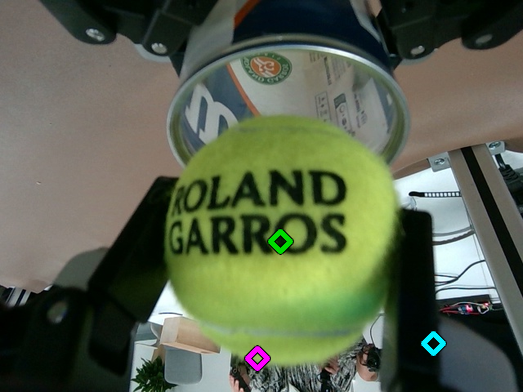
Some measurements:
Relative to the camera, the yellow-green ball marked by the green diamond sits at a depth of 7 cm.
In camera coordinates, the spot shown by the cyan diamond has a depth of 7 cm.
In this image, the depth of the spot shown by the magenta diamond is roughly 8 cm.
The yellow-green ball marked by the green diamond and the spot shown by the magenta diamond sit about 3 cm from each other.
